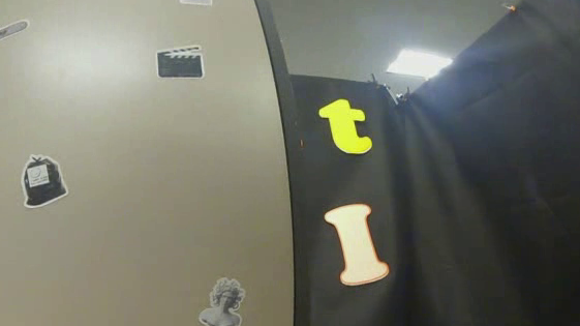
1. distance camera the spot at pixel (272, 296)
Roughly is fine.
27cm.
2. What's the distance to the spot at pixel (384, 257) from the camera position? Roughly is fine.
116cm.
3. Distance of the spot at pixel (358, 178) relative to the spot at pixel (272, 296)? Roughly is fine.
113cm.
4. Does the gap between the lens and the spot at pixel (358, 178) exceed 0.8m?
Yes.
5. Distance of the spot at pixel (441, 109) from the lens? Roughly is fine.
136cm.
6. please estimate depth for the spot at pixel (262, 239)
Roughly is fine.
28cm.
